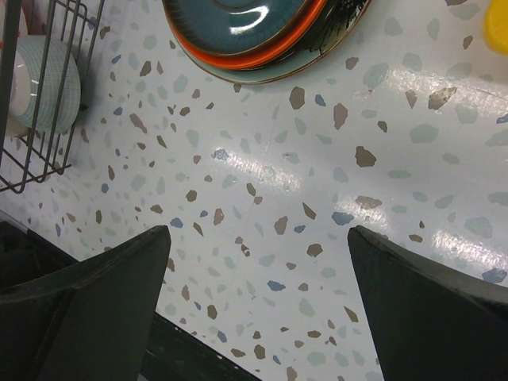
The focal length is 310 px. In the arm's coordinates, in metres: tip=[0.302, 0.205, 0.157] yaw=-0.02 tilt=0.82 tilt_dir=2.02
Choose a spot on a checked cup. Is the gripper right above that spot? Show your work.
Checked cup: pixel (47, 83)
Spot straight below the gripper: (330, 191)
Offset right in the picture ~ -0.287 m
Offset up in the picture ~ 0.105 m
Picture right, in the arm's axes = (cos(yaw), sin(yaw)) = (cos(-0.02), sin(-0.02)) = (1.000, -0.020)
Picture up, in the arm's axes = (-sin(yaw), cos(yaw)) = (0.020, 1.000)
Move = offset right * picture right + offset up * picture up = -0.287 * (1.000, -0.020) + 0.105 * (0.020, 1.000) = (-0.285, 0.111) m
Target = tip + move = (0.302, 0.205) + (-0.285, 0.111) = (0.017, 0.316) m
Length of the move = sqrt((-0.285)**2 + 0.111**2) = 0.306 m
Lined up (within 0.02 m)? 0.306 >= 0.02, so no
